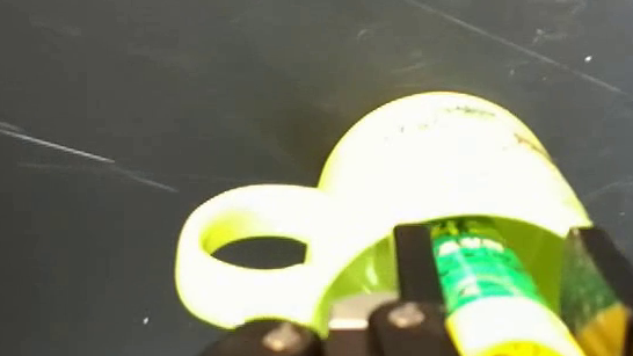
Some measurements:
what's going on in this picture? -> a gripper is holding a green and yellow cylinder by the opening of a bright yellow-green mug on a dark, scratched surface.
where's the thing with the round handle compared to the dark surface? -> it's resting on top of the dark surface.
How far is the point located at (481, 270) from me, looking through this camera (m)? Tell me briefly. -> Depth: 0.166 m.
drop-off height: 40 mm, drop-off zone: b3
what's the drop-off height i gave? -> 40 mm
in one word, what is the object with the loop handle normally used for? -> drinking
